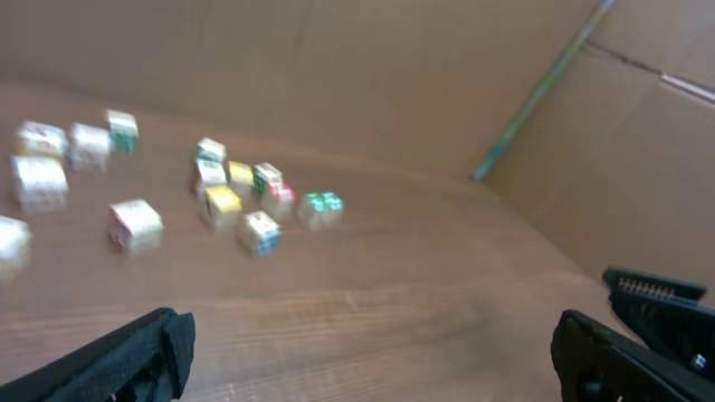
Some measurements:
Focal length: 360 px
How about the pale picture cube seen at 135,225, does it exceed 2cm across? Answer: yes
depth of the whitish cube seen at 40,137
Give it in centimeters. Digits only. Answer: 35.1
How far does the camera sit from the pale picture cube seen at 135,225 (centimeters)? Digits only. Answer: 32.1
